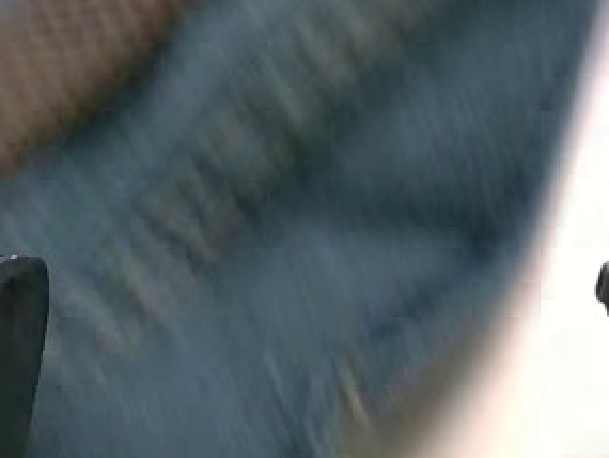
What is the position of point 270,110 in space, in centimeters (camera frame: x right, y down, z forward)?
(-0.5, -1.7, 12.5)

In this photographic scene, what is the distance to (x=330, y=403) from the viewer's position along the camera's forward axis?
11.0 centimetres

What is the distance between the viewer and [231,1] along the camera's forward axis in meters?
0.134

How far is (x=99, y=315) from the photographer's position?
11.5cm

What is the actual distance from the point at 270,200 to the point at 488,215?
1.25 inches

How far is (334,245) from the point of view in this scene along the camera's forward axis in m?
0.119

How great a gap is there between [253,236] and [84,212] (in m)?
0.026

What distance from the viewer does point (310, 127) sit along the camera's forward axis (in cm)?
12.4

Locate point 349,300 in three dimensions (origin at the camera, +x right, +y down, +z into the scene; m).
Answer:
(0.006, 0.010, 0.116)

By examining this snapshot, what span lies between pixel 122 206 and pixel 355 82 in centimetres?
3.9

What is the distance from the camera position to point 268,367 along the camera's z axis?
11.1 cm

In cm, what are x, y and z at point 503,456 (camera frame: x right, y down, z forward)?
(2.9, 3.3, 12.2)

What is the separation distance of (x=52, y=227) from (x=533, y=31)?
3.11 inches

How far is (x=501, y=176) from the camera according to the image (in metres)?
0.125

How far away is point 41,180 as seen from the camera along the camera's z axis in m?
0.126

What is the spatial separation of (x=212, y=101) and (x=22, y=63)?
1.36 inches

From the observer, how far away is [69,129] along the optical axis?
12.9cm

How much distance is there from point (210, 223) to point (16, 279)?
4.0cm
